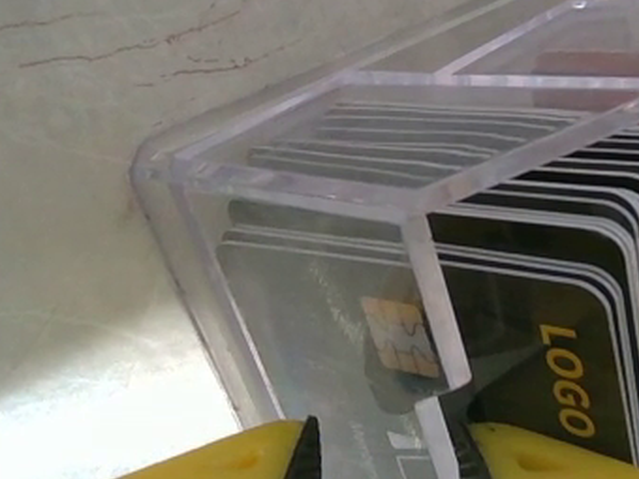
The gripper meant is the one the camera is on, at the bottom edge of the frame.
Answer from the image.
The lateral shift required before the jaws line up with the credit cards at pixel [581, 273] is 1.8 cm to the right.
